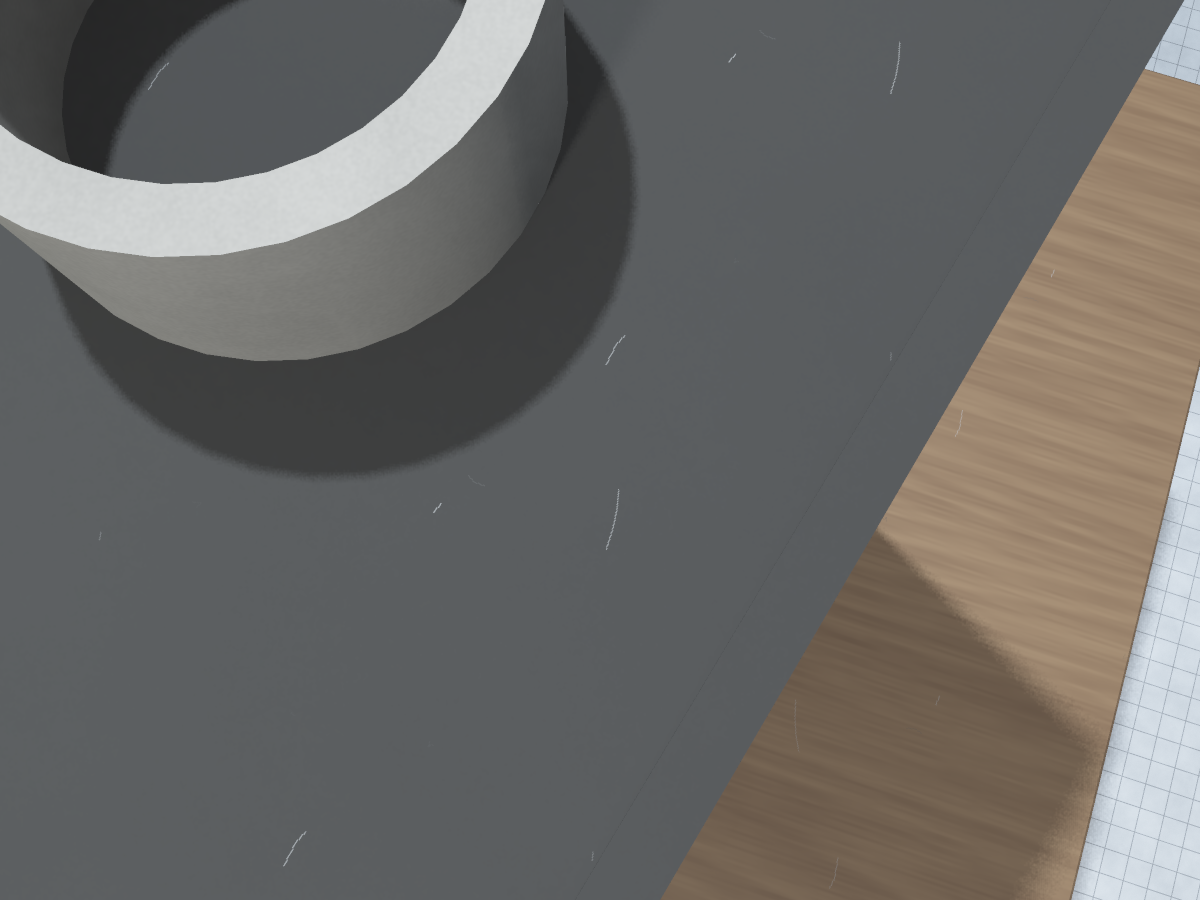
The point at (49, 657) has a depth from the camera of 7.6 inches.
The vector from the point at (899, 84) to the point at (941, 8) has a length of 0.6 inches.
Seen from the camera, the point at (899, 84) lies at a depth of 8.4 inches.
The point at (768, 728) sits 29.7 inches from the camera.
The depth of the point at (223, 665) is 7.6 inches.
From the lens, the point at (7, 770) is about 7.5 inches away.
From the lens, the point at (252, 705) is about 7.6 inches away.
